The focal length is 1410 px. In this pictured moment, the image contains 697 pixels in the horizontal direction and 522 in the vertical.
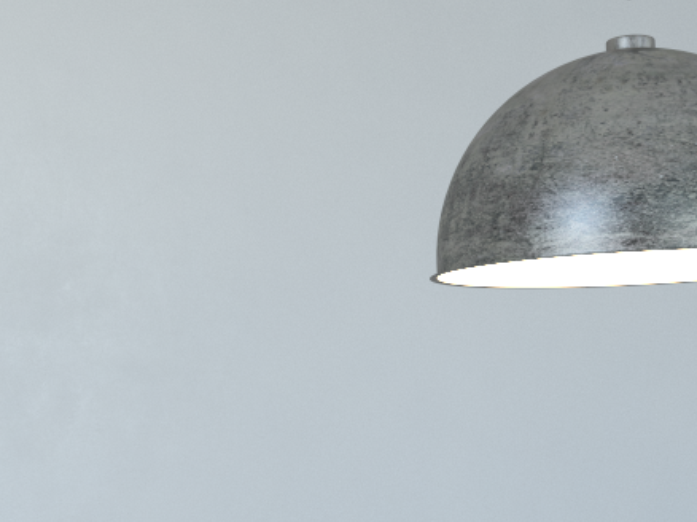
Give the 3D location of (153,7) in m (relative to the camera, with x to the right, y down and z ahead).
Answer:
(-0.66, -0.86, 4.99)

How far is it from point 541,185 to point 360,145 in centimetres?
369

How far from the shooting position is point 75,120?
4768 mm

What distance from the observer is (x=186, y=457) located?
4871 mm

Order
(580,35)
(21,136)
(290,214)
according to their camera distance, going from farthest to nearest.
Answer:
(580,35) > (290,214) > (21,136)

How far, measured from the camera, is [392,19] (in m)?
5.61

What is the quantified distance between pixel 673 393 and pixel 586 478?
69 centimetres

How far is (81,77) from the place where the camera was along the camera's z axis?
15.7ft

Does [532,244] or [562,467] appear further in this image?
[562,467]

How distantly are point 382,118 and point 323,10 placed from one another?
0.46 meters

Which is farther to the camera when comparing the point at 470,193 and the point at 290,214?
the point at 290,214

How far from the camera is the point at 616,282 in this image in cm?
229

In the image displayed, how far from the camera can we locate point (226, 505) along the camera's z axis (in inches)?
194

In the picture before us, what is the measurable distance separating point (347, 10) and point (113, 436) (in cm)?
188

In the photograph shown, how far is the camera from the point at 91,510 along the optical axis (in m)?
4.64

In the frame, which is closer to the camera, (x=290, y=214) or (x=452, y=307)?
(x=290, y=214)

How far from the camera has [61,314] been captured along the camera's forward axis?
466 cm

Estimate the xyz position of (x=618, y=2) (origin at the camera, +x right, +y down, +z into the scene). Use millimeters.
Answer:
(1211, -1153, 6398)

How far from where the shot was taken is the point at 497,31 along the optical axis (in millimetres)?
5936

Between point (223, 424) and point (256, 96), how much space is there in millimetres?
1187

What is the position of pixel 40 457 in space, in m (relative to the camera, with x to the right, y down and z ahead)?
(-0.98, 0.63, 4.56)

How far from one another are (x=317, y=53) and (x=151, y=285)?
3.74ft

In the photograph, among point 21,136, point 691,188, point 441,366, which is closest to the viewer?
point 691,188
